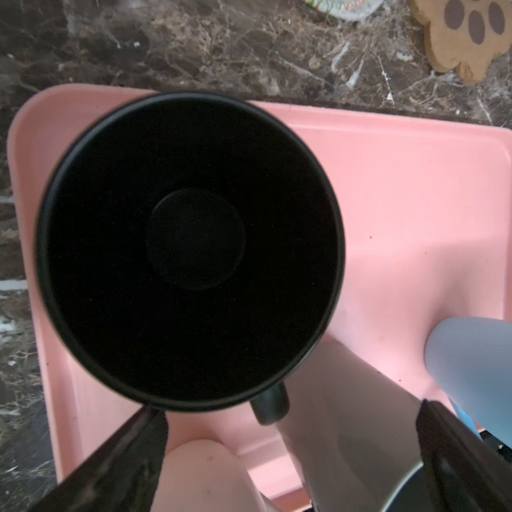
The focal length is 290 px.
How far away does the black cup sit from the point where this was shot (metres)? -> 0.170 m or so.
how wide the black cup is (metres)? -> Roughly 0.087 m.
